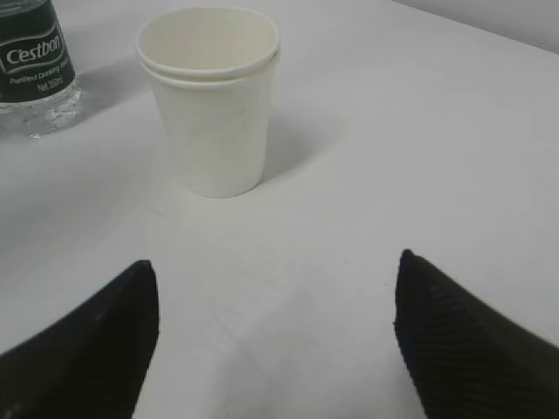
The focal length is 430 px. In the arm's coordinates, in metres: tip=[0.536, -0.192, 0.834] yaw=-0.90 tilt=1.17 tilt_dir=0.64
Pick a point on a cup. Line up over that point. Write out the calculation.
Cup: pixel (210, 114)
Where the gripper would land: (261, 380)
Error right in the picture ≈ -0.028 m
Error up in the picture ≈ 0.103 m
Picture right, in the arm's axes = (cos(yaw), sin(yaw)) = (cos(-0.90), sin(-0.90)) = (0.622, -0.783)
Picture up, in the arm's axes = (-sin(yaw), cos(yaw)) = (0.783, 0.622)
Move = error right × picture right + error up × picture up = -0.028 × (0.622, -0.783) + 0.103 × (0.783, 0.622) = (0.063, 0.086) m
New position = tip + move = (0.536, -0.192) + (0.063, 0.086) = (0.599, -0.106) m
Distance to move = √(0.063² + 0.086²) = 0.107 m
Lined up before moving (within 0.02 m)? 0.107 ≥ 0.02, so no
